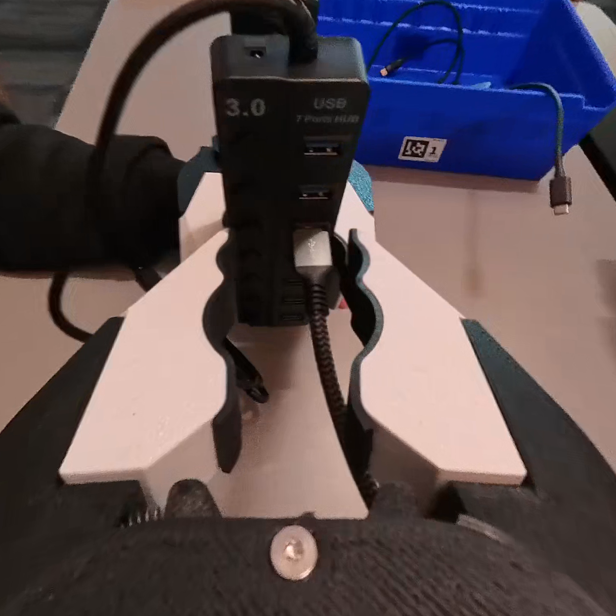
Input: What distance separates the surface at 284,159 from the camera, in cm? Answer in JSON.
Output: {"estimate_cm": 12.8}
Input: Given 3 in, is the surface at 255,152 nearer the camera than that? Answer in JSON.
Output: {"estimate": false}
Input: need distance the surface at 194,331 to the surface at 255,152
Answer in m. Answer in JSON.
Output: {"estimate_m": 0.067}
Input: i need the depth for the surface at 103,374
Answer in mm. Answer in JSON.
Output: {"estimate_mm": 78}
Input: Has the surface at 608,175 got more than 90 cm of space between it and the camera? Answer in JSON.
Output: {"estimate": false}
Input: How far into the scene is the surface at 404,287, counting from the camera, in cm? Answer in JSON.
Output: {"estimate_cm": 10.3}
